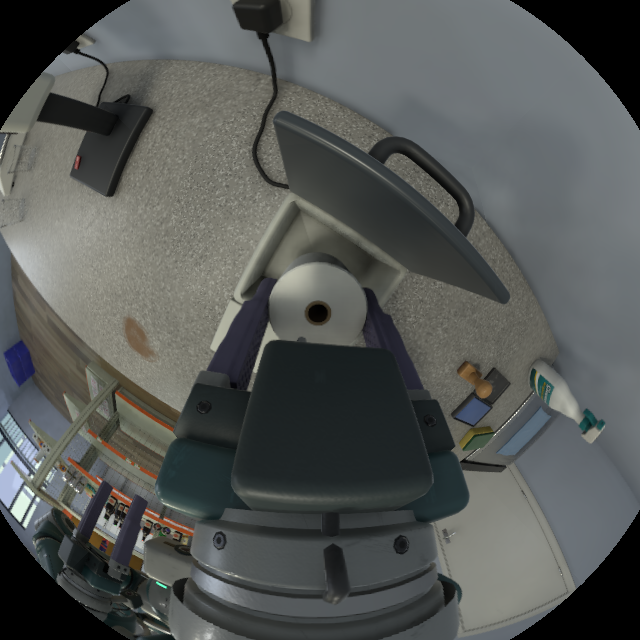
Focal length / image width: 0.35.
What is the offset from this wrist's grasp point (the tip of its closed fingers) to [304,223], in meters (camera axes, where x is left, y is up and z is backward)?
(0.017, 0.097, -0.090)

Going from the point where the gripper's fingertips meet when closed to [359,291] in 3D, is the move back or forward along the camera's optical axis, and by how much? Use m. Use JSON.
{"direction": "back", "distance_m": 0.040}

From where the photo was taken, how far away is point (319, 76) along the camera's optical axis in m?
0.152

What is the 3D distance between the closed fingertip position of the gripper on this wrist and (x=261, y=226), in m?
0.156

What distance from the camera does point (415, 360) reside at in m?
0.351

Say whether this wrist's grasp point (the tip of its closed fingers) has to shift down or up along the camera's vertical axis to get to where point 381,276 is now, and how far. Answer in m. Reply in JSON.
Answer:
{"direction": "up", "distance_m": 0.026}

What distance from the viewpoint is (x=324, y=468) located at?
0.088 feet

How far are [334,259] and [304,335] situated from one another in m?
0.057

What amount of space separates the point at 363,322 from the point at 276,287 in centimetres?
5.6

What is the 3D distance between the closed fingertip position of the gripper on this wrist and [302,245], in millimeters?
125

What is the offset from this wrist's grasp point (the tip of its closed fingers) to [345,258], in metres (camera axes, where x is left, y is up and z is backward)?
(-0.034, 0.057, -0.108)

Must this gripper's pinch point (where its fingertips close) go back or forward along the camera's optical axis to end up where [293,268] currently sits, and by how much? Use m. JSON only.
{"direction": "back", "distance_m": 0.046}

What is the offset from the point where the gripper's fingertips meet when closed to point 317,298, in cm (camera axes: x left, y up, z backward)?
(0.0, -0.8, 3.9)

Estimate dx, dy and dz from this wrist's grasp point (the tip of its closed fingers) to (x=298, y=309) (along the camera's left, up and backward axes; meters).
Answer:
(0.011, -0.015, 0.037)

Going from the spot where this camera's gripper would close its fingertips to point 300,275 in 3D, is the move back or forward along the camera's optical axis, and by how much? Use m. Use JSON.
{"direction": "back", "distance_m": 0.045}

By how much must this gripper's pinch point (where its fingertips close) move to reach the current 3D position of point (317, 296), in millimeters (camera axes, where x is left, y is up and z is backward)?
(0, -7, 40)

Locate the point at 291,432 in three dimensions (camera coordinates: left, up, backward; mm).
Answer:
(4, -17, -31)

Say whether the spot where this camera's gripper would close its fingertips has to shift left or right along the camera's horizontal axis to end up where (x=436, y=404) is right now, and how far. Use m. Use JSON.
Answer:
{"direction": "right", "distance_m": 0.041}

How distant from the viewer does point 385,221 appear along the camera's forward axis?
0.338 feet

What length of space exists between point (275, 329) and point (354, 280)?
0.055 m
